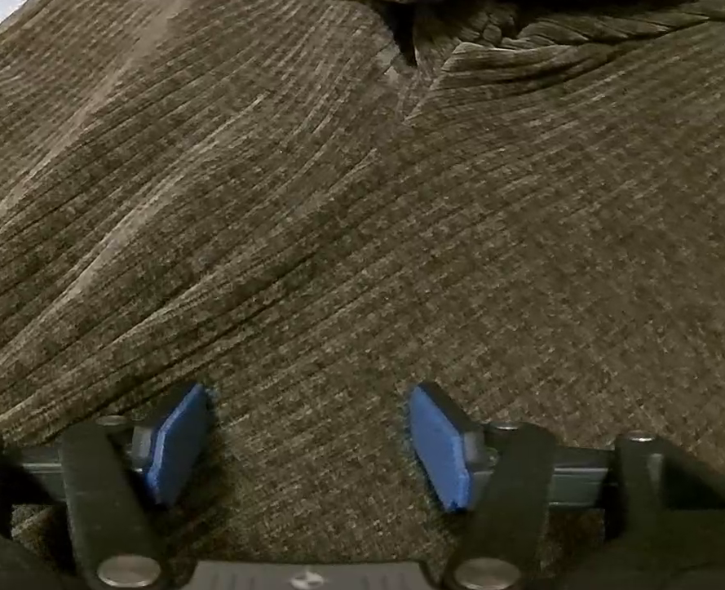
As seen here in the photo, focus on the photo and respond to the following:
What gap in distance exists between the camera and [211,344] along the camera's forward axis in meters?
0.158

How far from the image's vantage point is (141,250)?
0.161 m

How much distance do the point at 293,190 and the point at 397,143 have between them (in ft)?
0.124

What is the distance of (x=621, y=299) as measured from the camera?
0.165 metres

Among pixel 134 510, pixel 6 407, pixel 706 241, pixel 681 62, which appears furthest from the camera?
pixel 681 62

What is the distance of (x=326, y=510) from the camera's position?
141mm

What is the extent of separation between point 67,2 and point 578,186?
264 millimetres

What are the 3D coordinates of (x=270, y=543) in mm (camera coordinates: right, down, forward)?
(-21, 60, 137)

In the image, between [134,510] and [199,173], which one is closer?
[134,510]

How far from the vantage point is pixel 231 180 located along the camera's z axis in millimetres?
178

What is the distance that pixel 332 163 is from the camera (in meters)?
0.186

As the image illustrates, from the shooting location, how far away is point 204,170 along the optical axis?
17.8cm

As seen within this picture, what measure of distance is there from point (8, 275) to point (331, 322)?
9.4 cm

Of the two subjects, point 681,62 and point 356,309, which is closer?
point 356,309

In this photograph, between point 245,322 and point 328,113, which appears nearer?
point 245,322

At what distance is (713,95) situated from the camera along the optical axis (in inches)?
8.32

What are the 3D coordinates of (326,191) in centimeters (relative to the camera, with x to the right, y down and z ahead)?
(-1.1, -3.1, 18.1)

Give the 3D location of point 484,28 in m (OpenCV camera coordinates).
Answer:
(0.045, -0.094, 0.200)

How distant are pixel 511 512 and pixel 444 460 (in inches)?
1.14

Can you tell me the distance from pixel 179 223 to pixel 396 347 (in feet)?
0.230

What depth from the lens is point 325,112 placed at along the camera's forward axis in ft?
0.647

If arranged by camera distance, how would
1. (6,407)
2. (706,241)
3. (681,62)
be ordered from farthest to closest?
(681,62)
(706,241)
(6,407)

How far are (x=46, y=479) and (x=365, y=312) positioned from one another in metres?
0.098
